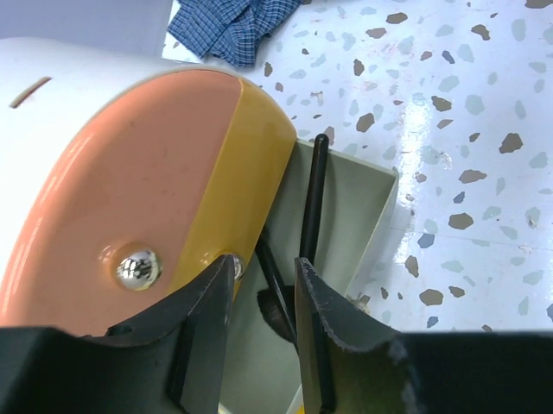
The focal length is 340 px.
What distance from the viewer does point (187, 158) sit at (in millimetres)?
174

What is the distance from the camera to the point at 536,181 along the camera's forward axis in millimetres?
274

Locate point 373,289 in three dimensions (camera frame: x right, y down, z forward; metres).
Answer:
(0.085, 0.074, 0.313)

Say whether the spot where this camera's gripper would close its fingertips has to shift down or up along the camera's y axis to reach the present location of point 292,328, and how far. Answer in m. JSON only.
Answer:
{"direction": "down", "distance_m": 0.079}

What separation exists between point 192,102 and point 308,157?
12.1cm

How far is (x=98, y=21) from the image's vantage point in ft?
1.35

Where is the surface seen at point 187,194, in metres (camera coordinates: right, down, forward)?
(-0.051, -0.008, 0.181)

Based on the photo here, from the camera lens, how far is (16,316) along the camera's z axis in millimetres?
130

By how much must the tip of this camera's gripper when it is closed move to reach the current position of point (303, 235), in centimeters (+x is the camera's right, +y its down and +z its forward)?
(2.6, -0.3, 12.5)

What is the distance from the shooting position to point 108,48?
42.8 cm

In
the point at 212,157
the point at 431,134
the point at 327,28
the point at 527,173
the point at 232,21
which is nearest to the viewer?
the point at 212,157

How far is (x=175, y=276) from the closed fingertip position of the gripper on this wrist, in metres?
0.07

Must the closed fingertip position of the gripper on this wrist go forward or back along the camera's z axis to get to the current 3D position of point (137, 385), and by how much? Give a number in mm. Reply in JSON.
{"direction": "back", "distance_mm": 97}

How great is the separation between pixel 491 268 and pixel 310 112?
0.23 meters

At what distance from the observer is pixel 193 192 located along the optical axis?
18.5 centimetres

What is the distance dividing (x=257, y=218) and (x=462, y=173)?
189 millimetres

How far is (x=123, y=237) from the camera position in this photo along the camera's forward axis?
0.16 metres

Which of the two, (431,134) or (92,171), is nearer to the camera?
(92,171)

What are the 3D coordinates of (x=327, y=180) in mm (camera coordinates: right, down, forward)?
(38, -24, 282)

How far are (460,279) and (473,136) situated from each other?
0.13 meters

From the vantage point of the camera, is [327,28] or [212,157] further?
[327,28]

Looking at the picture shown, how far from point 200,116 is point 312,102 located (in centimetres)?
22.1

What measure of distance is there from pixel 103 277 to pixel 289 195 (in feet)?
0.61

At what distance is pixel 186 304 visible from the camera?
9.1 centimetres

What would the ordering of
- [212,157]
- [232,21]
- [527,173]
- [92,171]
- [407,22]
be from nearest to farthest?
[92,171] < [212,157] < [527,173] < [407,22] < [232,21]

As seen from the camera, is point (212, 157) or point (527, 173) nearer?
point (212, 157)

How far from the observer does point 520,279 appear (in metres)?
0.27
